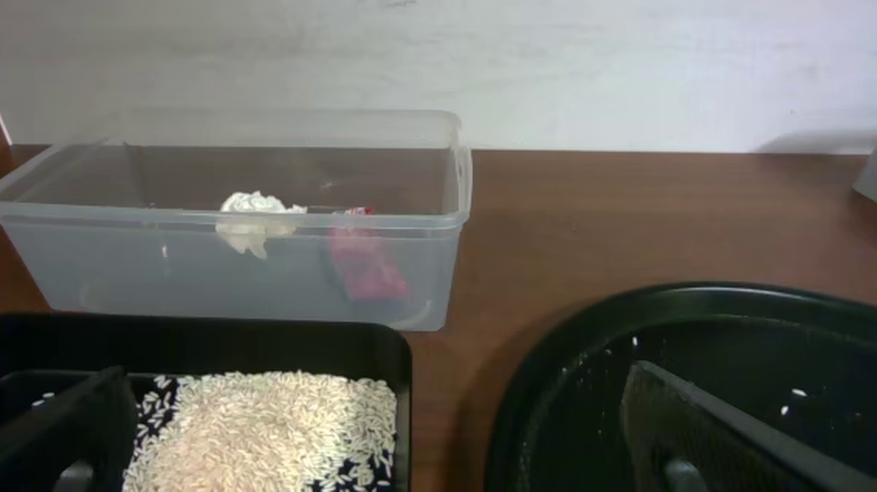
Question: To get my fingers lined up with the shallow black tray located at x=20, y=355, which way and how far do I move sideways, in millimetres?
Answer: 229 mm left.

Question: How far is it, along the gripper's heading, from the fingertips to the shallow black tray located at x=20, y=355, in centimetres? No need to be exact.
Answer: 17 cm.

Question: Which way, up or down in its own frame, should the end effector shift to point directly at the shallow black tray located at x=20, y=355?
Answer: Down.

